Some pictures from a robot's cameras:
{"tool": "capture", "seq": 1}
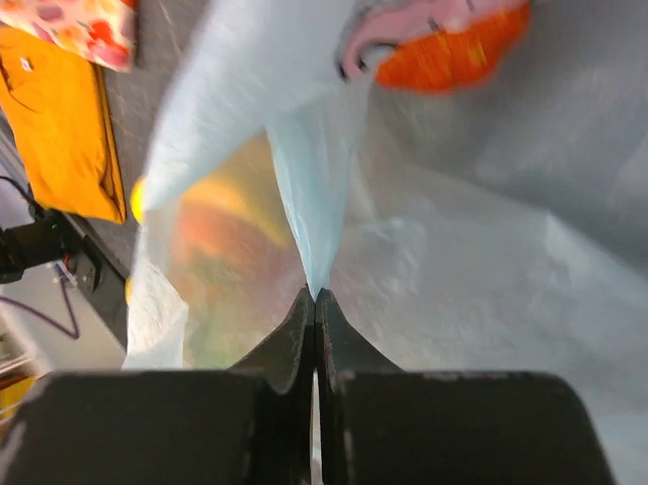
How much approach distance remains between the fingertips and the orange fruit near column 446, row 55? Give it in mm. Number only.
102
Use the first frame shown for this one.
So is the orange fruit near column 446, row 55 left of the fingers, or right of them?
right
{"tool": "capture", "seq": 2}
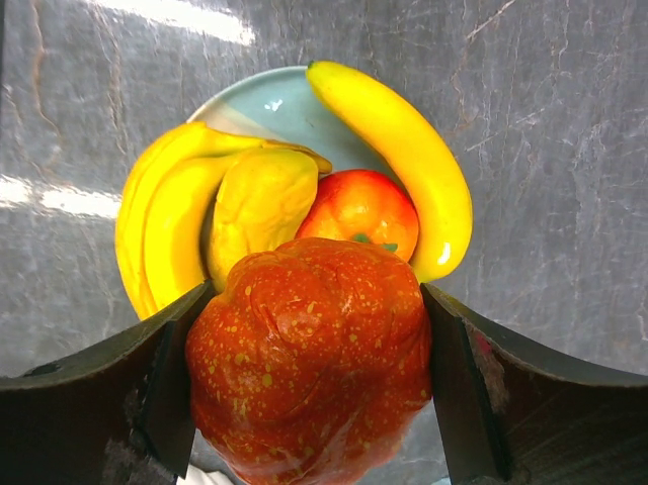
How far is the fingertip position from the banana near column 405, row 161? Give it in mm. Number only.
115
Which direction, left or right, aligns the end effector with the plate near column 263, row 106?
left
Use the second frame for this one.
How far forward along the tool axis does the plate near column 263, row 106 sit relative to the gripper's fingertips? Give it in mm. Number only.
160
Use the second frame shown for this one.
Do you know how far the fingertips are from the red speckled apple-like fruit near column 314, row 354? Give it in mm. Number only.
53
